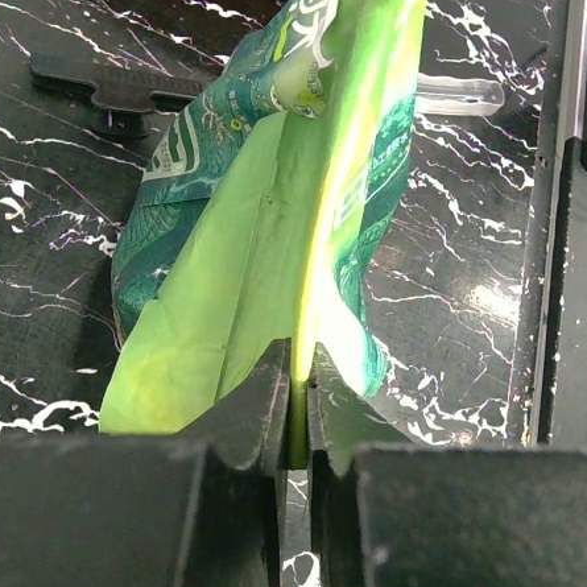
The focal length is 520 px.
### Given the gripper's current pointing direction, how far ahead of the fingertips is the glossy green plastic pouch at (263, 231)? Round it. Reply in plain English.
Ignoring sideways offset, the glossy green plastic pouch at (263, 231) is ahead of the fingertips along the approach axis by 0.04m.

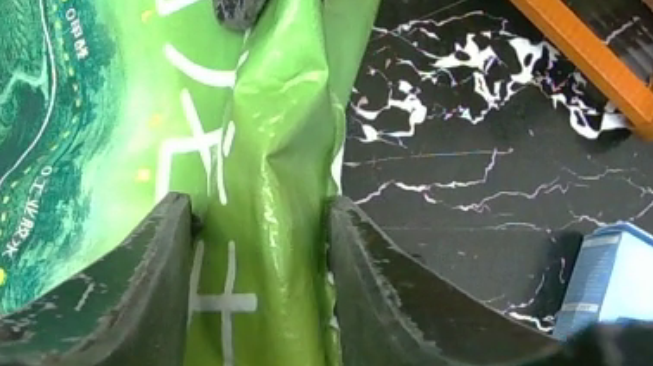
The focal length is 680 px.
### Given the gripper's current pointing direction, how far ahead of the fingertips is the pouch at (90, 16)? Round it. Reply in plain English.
Ignoring sideways offset, the pouch at (90, 16) is ahead of the fingertips along the approach axis by 0.05m.

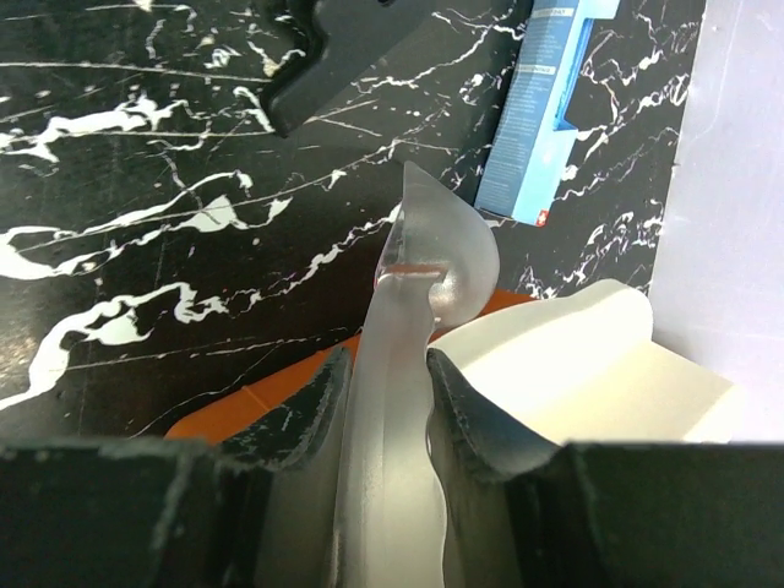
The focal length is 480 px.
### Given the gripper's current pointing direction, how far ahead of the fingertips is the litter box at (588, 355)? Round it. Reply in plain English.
Ignoring sideways offset, the litter box at (588, 355) is ahead of the fingertips along the approach axis by 0.04m.

